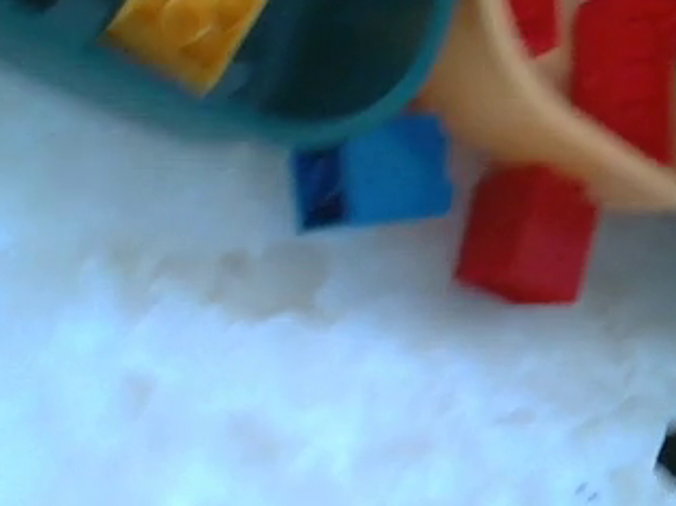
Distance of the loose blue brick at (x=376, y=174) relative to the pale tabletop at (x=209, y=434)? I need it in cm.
Looks like 9.5 cm.

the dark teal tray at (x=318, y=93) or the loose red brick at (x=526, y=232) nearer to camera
The nearer one is the dark teal tray.

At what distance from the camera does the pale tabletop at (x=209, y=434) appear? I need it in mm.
259 mm, roughly.

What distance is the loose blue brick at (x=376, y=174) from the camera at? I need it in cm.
Somewhere near 26.0 cm.

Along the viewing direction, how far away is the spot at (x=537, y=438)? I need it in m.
The camera is 0.330 m from the spot at (x=537, y=438).

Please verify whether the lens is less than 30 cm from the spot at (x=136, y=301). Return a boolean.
True

